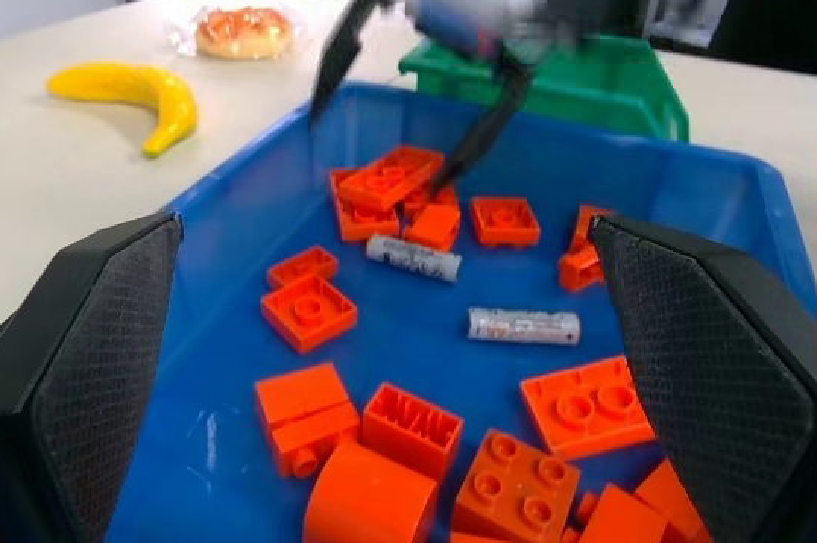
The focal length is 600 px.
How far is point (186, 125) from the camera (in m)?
0.43
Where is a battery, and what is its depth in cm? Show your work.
Pixel: (418, 260)
Edge pixels: (368, 245), (458, 269)
Apparent size = sqrt((458 - 368)**2 + (269 - 245)**2) = 93 px
Physical size ~ 4.5 cm
Distance = focal length * physical size / apparent size = 600 * 4.5 / 93 = 29.0 cm
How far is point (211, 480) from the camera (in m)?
0.20
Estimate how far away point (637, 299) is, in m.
0.09
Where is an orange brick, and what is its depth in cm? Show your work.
Pixel: (517, 495)
Edge pixels: (466, 477), (567, 511)
Apparent size = sqrt((567 - 466)**2 + (511 - 477)**2) = 107 px
Physical size ~ 3.1 cm
Distance = focal length * physical size / apparent size = 600 * 3.1 / 107 = 17.4 cm
